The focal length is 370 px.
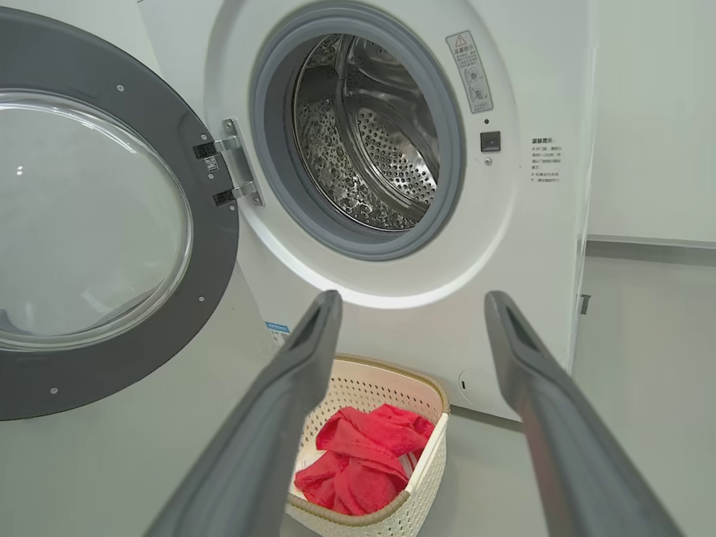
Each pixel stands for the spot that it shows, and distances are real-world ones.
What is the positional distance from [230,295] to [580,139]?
104.3cm

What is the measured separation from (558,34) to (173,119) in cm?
44.8

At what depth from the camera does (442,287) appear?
49.6cm

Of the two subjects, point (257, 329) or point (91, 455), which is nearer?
point (91, 455)

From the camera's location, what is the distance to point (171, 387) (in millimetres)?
860

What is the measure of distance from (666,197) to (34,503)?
1404 mm

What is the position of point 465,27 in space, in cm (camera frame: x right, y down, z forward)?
(9.8, -22.3, 32.8)

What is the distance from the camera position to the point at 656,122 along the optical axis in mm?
707

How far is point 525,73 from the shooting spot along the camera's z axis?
12.24 inches

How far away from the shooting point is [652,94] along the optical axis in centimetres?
68.7

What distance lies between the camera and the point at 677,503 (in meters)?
0.410

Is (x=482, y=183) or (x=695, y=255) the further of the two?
(x=695, y=255)

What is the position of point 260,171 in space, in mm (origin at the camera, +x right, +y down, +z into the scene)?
(-145, -145, 568)

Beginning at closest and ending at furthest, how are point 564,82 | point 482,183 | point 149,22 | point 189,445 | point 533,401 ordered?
1. point 533,401
2. point 564,82
3. point 482,183
4. point 149,22
5. point 189,445

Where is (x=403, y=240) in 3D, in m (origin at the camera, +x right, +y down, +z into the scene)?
(0.061, -0.037, 0.493)

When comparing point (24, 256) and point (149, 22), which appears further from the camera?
point (149, 22)

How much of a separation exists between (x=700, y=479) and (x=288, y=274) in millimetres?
661

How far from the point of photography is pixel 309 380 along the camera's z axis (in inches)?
3.12

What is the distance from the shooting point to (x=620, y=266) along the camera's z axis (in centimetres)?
86.5

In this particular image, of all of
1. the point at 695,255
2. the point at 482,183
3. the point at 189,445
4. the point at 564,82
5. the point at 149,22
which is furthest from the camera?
the point at 695,255

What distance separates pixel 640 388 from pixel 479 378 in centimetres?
29.7

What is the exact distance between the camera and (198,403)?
78.5 centimetres

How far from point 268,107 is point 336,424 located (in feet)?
1.521
